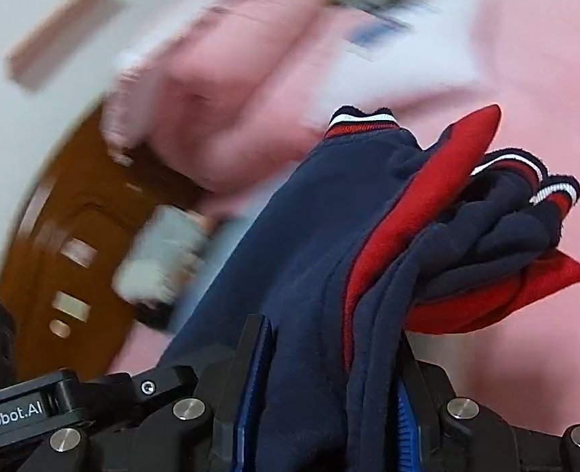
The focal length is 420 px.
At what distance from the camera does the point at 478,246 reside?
9.6 centimetres

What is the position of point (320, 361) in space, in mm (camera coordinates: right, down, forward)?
(7, 31, 100)

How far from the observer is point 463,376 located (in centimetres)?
27.2

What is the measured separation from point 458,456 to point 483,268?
0.047 m

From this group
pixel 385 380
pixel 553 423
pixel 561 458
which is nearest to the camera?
pixel 561 458

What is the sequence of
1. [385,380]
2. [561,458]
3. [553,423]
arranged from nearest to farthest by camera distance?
[561,458] < [385,380] < [553,423]

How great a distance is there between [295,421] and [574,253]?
0.279 m

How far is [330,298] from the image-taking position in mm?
102

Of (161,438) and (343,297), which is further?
(343,297)

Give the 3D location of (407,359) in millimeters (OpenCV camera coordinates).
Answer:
(28, 29, 94)

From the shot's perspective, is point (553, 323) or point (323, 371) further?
point (553, 323)

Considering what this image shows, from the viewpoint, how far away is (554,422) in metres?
0.206

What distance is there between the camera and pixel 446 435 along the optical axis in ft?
0.239

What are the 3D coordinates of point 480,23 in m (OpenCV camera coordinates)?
(0.308, -0.347, 0.568)

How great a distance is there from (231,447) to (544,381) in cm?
24.5

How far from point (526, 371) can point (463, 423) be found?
219 mm

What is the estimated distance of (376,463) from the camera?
8.0 centimetres

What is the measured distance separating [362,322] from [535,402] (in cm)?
21.2

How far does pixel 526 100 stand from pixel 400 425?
1.444 ft

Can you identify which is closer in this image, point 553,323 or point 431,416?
point 431,416

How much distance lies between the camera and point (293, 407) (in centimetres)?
9.2

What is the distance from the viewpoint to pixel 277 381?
97 mm

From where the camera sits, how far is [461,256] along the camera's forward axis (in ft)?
0.313
